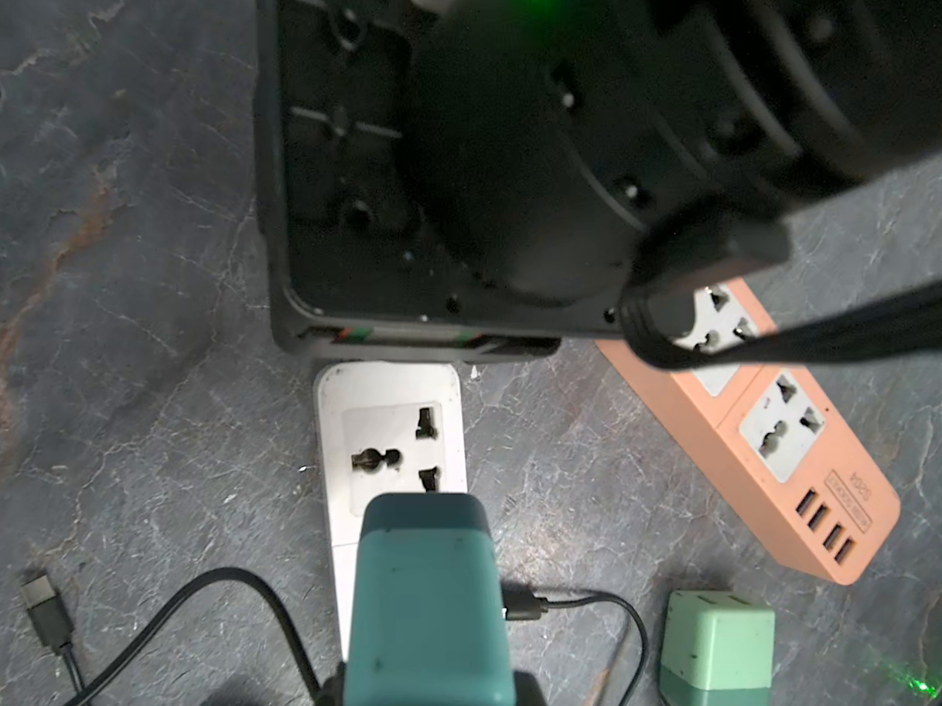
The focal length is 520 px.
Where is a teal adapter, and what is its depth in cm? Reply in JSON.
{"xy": [717, 627], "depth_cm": 21.9}
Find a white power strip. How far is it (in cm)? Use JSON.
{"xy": [387, 405], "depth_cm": 18.7}
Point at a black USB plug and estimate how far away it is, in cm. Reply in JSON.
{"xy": [42, 598], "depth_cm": 17.7}
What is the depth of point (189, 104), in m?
0.180
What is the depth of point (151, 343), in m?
0.182
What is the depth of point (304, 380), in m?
0.195
